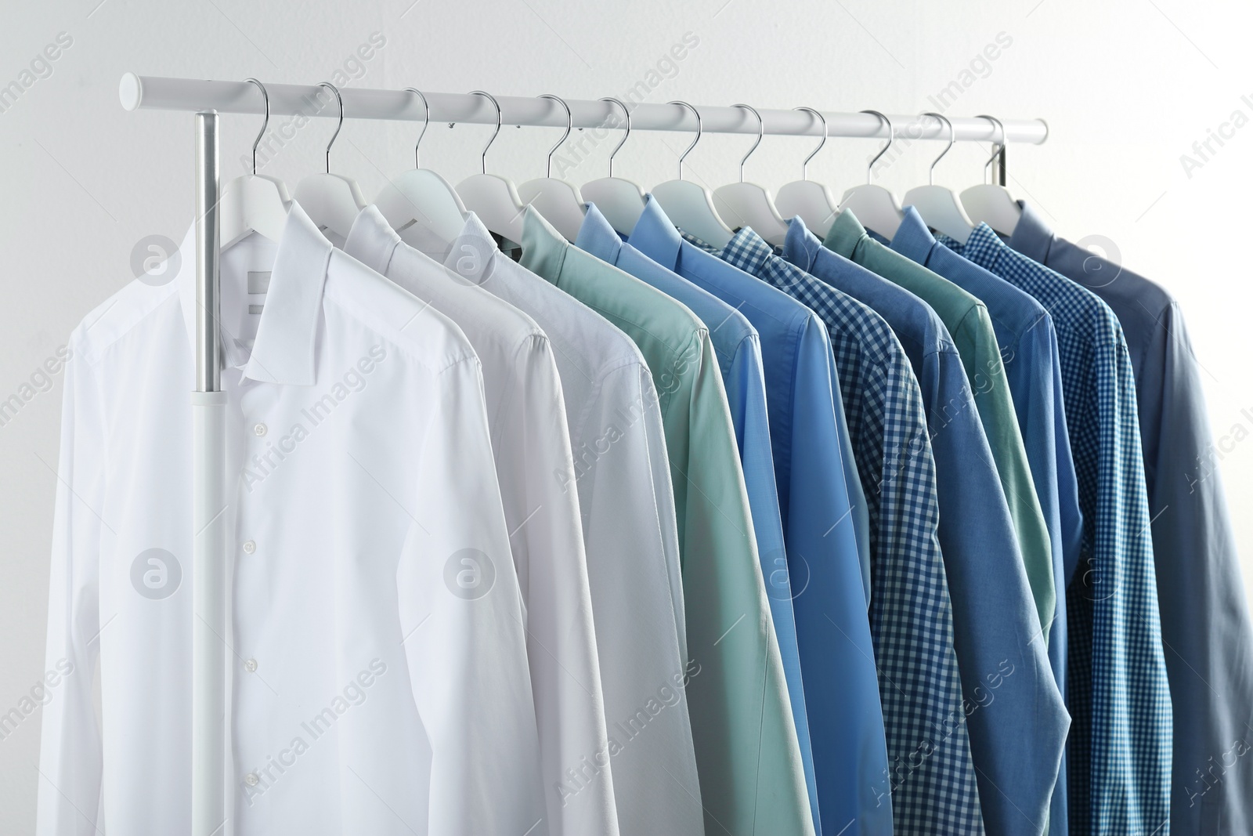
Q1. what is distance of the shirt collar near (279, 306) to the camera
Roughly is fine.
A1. 1.4 m

